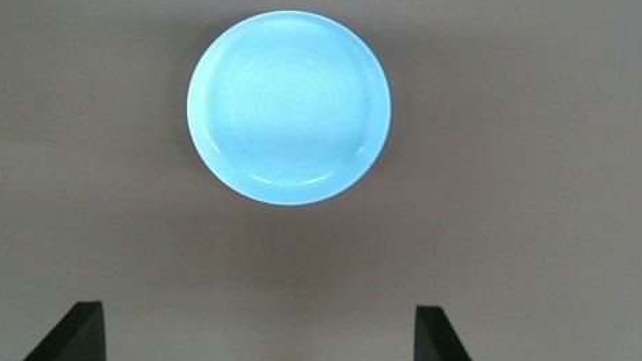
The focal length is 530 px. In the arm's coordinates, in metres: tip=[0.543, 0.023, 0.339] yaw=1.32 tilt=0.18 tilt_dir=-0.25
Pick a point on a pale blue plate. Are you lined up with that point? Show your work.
Pale blue plate: at (288, 96)
Spot straight below the gripper: (284, 81)
Error right in the image ≈ 0.003 m
Error up in the image ≈ -0.014 m
Image right, in the arm's axes = (cos(yaw), sin(yaw)) = (cos(1.32), sin(1.32)) = (0.248, 0.969)
Image up, in the arm's axes = (-sin(yaw), cos(yaw)) = (-0.969, 0.248)
Move = error right * image right + error up * image up = 0.003 * (0.248, 0.969) + (-0.014) * (-0.969, 0.248) = (0.014, -0.001) m
Target = tip + move = (0.543, 0.023) + (0.014, -0.001) = (0.557, 0.022) m
Distance to move = sqrt(0.014^2 + (-0.001)^2) = 0.014 m
Lined up (within 0.02 m)? 0.014 < 0.02, so yes
